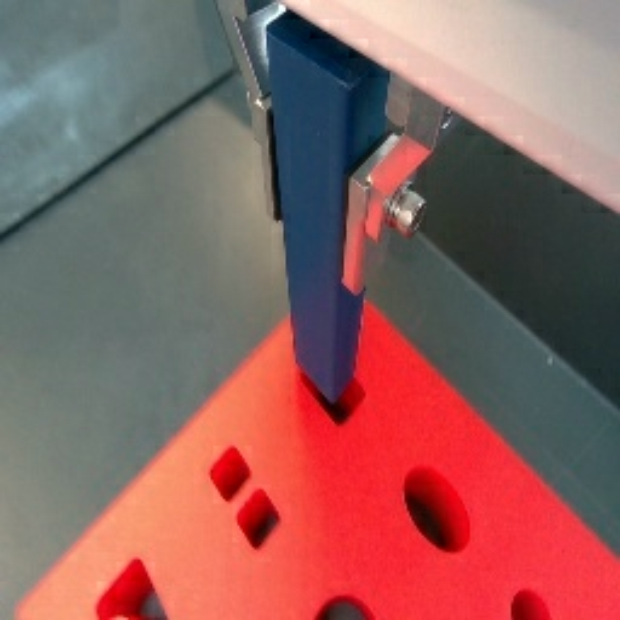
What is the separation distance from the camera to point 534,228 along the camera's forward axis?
0.252 metres

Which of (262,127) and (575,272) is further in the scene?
(575,272)

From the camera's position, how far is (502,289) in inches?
11.58

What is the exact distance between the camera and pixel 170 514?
0.204 m

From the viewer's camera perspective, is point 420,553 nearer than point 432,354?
Yes

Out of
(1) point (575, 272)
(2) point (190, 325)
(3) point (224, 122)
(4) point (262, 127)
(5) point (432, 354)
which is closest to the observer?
(4) point (262, 127)

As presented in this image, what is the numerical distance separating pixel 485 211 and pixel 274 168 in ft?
0.652

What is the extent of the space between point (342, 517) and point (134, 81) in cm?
39.5

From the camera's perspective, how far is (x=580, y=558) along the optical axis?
184mm

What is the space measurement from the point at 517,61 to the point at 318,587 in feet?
0.602

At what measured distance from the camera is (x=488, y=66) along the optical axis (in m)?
0.068

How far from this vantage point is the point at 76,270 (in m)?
0.342

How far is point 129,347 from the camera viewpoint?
30.5cm

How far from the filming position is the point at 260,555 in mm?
193

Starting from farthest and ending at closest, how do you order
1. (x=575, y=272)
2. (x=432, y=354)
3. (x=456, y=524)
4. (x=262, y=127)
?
(x=432, y=354) > (x=575, y=272) > (x=456, y=524) > (x=262, y=127)

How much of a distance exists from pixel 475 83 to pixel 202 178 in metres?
0.346

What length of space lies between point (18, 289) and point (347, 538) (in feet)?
1.080

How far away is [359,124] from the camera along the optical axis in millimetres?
106

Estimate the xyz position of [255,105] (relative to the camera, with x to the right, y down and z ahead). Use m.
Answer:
(-0.016, -0.051, 0.125)

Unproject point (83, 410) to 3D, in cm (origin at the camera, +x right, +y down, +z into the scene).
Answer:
(-16.7, 5.7, 28.5)

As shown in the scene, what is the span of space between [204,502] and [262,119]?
154 millimetres

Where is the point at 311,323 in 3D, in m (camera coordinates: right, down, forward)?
(0.004, 0.005, 0.178)

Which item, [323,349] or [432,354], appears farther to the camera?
[432,354]
